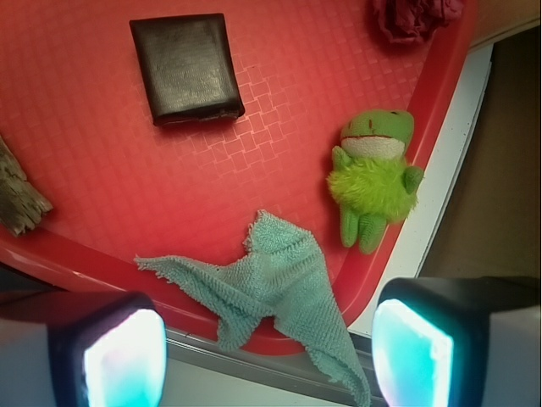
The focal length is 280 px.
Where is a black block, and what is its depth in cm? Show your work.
Pixel: (185, 68)
Edge pixels: (175, 16), (199, 120)
Span in pixels = √((199 − 175)² + (120 − 16)²) = 107 px
Physical span ≈ 4.8 cm
Distance from the camera = focal length × physical span ÷ span in pixels = 280 × 4.8 ÷ 107 = 12.6 cm
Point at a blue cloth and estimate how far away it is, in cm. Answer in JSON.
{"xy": [275, 284], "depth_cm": 15.5}
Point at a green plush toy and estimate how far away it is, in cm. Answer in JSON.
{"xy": [376, 174], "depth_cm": 14.8}
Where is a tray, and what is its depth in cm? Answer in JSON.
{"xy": [102, 170], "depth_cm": 14.6}
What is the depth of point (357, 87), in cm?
17.3
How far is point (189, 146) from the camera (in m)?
0.155
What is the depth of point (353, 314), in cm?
16.3
